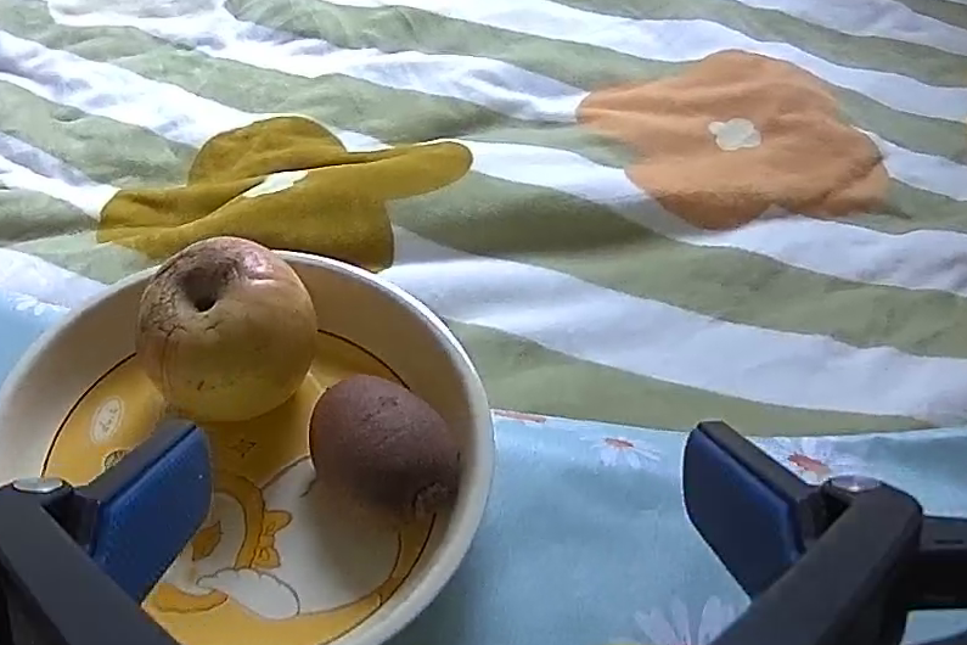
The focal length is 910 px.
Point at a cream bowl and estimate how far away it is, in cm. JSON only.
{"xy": [29, 399], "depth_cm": 34.1}
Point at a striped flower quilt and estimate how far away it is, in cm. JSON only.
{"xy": [552, 59], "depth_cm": 88.9}
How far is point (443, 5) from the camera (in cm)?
95.7
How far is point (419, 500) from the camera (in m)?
0.31
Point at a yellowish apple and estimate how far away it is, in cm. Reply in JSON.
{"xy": [230, 332], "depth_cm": 32.1}
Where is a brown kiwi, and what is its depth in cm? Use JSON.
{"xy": [384, 448], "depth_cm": 31.3}
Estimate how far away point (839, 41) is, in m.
0.92
